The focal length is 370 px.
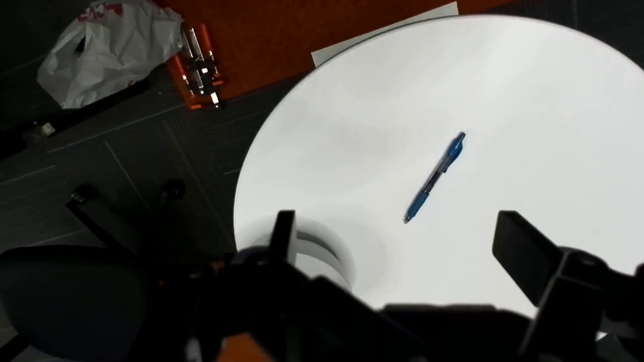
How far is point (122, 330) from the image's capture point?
3.637 ft

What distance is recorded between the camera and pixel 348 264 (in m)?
0.52

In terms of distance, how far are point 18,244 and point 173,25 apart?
1.26 metres

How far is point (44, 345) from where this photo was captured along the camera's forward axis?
1.15 m

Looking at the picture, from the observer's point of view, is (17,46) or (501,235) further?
(17,46)

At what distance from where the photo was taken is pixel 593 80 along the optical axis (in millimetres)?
393

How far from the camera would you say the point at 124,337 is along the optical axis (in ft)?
3.68

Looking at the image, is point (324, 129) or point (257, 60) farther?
point (257, 60)

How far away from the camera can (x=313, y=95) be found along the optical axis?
42.9 cm

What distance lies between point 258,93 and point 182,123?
30.0cm

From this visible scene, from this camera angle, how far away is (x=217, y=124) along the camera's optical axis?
128.3cm

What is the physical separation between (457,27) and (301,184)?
0.834 ft

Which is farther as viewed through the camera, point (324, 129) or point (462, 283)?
point (462, 283)

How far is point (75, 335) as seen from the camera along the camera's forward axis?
1.13 meters

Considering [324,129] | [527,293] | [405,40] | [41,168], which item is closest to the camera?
[527,293]

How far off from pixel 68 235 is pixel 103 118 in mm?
588

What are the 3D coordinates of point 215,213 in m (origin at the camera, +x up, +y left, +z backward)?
(-0.121, 0.428, -1.439)

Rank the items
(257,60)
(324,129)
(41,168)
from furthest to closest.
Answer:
(41,168) → (257,60) → (324,129)

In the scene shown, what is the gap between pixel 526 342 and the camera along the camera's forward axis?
2.89 inches

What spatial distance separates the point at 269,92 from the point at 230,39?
19.8 cm

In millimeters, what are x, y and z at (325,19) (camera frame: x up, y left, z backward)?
(487, -1, -1100)

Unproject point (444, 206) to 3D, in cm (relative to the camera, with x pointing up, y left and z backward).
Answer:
(-3.1, -15.3, -47.4)

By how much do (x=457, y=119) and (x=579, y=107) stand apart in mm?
129
